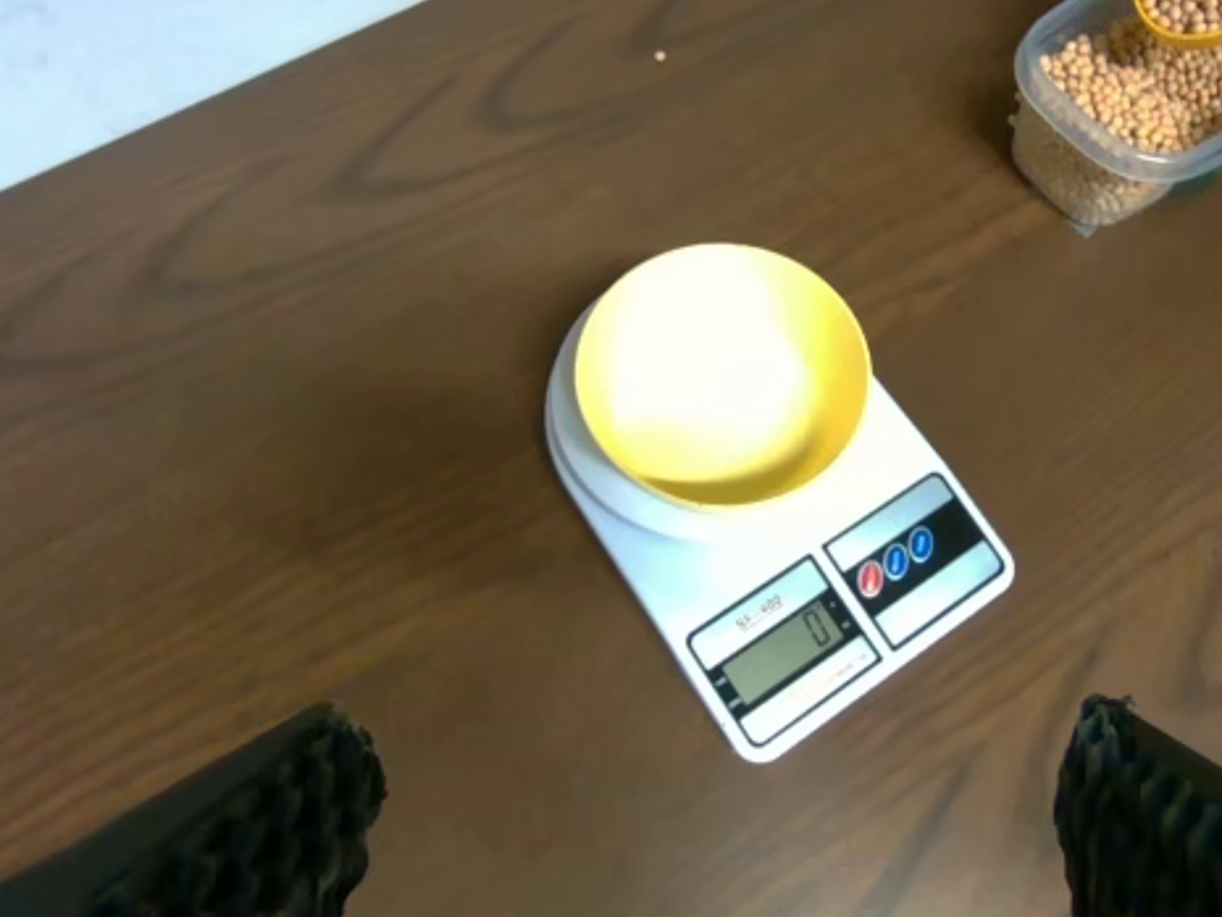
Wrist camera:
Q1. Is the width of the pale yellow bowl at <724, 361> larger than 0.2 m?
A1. No

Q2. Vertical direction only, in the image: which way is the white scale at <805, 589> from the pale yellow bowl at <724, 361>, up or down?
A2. down

